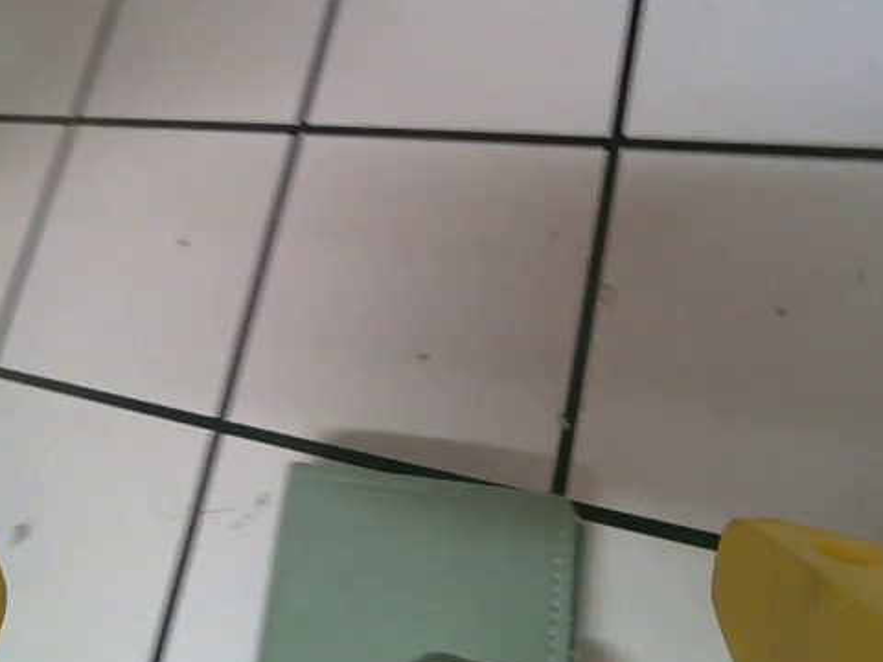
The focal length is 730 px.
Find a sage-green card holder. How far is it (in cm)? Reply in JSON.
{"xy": [422, 607], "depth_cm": 18.1}
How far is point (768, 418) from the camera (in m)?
0.17
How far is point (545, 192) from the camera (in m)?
0.20
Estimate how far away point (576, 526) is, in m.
0.17
